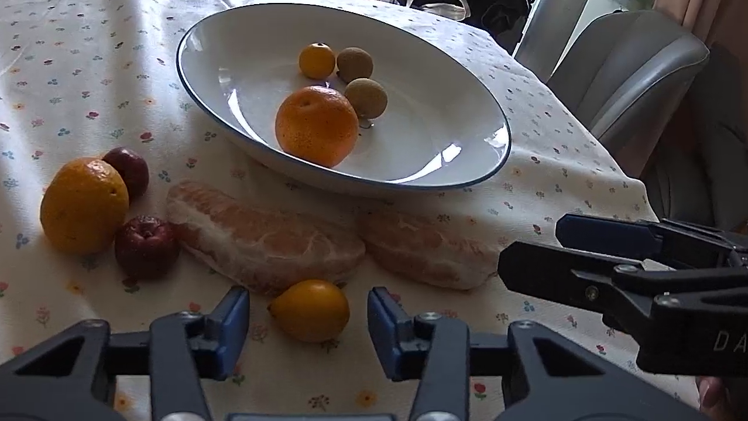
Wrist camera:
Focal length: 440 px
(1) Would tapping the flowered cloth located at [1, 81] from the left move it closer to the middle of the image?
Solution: Yes.
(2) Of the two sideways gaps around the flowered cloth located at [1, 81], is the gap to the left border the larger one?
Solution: No.
